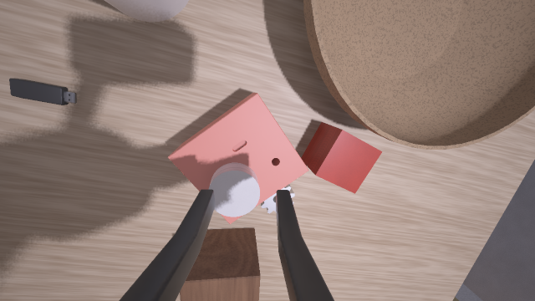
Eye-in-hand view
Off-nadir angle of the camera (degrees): 18 degrees
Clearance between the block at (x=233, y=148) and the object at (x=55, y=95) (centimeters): 8.0 centimetres
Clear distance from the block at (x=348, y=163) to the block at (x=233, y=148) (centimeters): 0.6 centimetres
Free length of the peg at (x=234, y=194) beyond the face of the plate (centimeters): 1.5 centimetres
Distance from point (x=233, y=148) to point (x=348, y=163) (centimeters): 9.0 centimetres
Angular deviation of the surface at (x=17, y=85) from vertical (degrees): 88 degrees
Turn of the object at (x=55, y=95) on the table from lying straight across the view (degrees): 12 degrees
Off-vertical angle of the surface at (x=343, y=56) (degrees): 64 degrees
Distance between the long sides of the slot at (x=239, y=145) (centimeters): 0.4 centimetres
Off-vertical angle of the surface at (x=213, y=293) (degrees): 90 degrees
